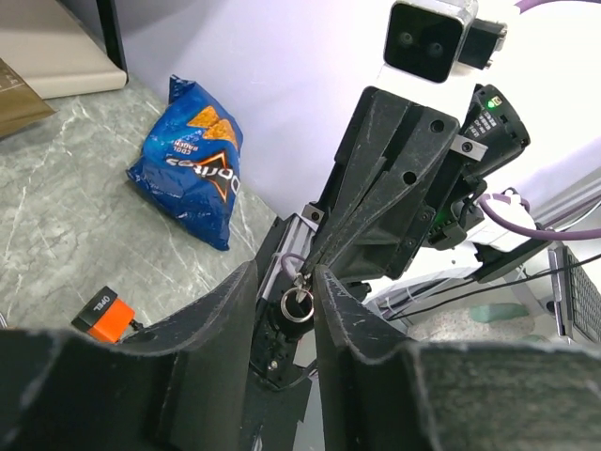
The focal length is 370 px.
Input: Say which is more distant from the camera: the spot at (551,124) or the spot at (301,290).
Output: spot at (551,124)
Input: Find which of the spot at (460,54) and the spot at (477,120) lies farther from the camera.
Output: spot at (477,120)
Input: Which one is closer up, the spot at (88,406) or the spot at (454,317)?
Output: spot at (88,406)
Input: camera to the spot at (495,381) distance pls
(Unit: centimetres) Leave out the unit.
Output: 3.2
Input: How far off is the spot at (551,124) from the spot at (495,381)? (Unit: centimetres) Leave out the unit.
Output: 75.6
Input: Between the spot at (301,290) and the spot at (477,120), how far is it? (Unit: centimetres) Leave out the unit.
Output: 19.2
